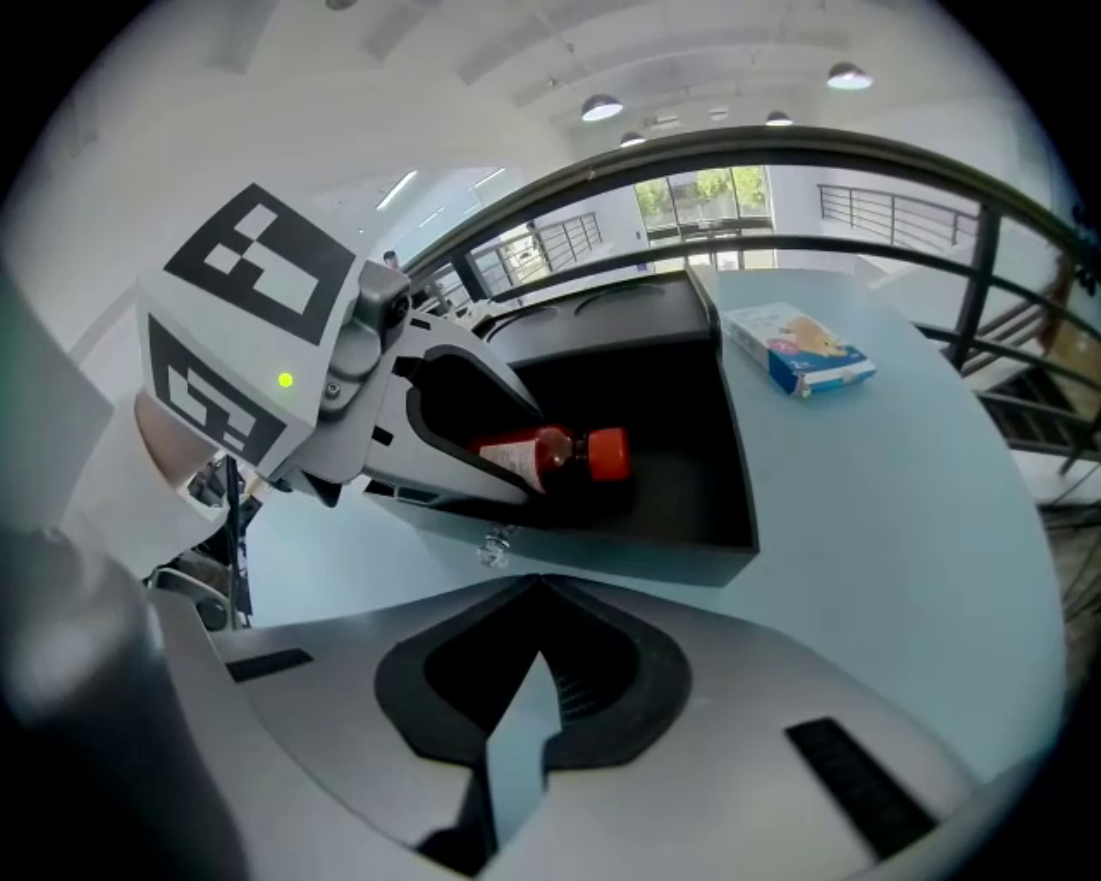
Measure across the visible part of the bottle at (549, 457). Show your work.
True size ≈ 3.8 cm
Opposite edges: (545, 427), (555, 490)
Apparent size = sqrt((555 - 545)^2 + (490 - 427)^2) = 64 px
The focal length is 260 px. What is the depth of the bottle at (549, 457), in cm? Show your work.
Distance = focal length * true size / apparent size = 260 * 3.8 / 64 = 15.4 cm
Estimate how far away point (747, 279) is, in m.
0.322
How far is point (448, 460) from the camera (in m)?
0.118
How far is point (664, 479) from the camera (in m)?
0.158
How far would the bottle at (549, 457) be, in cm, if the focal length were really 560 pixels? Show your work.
Distance = focal length * true size / apparent size = 560 * 3.8 / 64 = 33.2 cm
